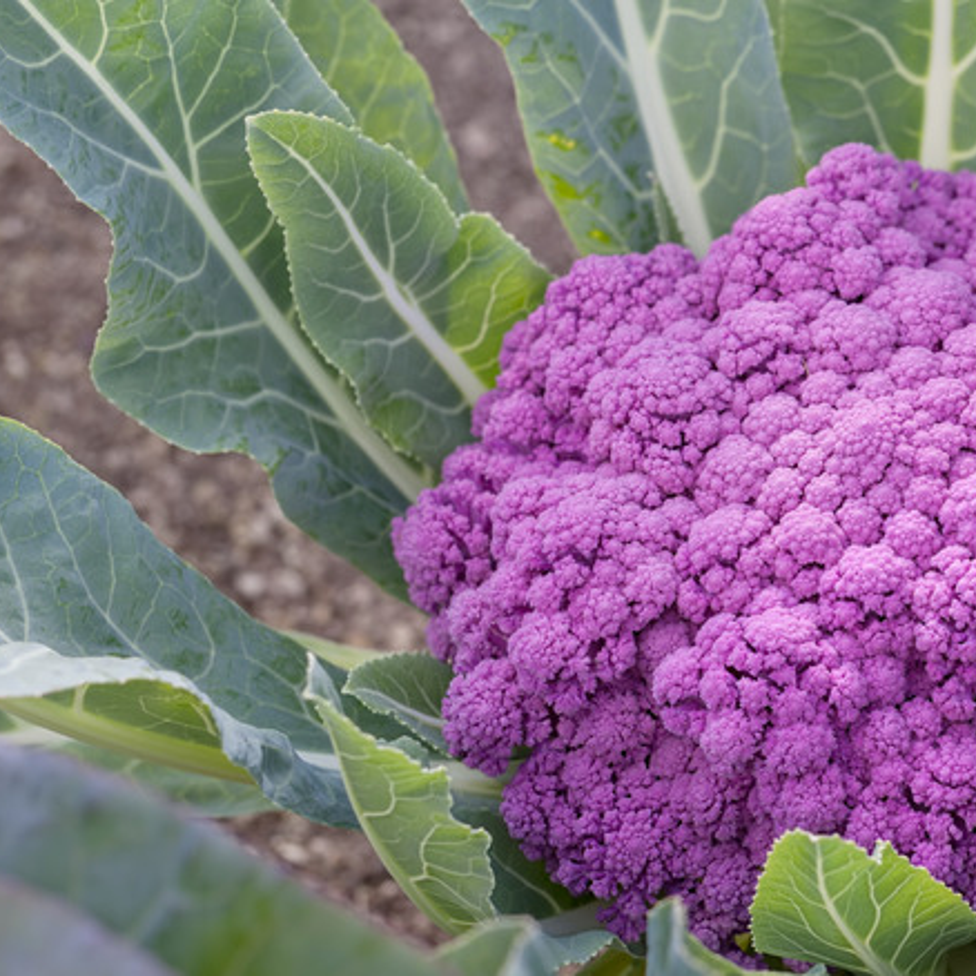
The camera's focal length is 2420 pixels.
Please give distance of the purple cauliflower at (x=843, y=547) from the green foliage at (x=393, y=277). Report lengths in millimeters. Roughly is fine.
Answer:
113mm
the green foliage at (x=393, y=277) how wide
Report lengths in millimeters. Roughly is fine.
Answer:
45mm
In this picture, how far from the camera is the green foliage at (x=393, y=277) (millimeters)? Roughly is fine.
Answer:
509mm
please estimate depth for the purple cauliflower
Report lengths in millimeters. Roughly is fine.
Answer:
479mm
